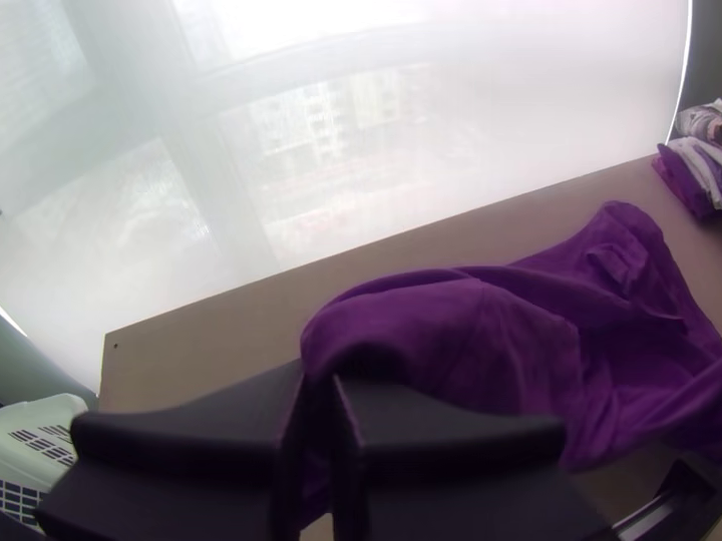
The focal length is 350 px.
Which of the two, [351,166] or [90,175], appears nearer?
[90,175]

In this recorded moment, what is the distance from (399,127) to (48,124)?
57.2cm

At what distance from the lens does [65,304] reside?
512 millimetres

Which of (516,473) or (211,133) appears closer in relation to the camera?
(516,473)

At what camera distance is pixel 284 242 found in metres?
0.622

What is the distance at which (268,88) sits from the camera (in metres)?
0.447

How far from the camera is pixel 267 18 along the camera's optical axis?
375 mm

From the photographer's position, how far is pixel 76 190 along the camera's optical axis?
39.9 centimetres

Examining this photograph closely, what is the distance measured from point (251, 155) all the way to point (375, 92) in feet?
0.736

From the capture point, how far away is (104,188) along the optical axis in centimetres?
42.3

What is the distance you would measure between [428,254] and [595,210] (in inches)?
10.83

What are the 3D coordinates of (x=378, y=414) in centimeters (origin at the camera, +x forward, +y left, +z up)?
(5.7, -0.4, -2.5)

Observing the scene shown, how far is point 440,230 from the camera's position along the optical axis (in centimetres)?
41.8

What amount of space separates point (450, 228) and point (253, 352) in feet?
0.895

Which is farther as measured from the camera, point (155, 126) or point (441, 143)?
point (441, 143)

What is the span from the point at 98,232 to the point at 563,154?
100.7cm

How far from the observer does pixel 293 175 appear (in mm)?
544

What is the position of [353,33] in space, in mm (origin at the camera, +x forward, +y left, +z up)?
(438, -1, 361)

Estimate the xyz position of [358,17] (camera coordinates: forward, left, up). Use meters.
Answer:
(0.423, -0.010, 0.384)

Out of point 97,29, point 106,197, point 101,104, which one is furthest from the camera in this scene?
point 106,197

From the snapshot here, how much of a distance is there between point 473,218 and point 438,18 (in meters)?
0.358

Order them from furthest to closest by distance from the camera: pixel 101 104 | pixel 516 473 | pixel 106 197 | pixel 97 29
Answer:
pixel 106 197 → pixel 101 104 → pixel 97 29 → pixel 516 473

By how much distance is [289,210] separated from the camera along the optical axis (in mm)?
583
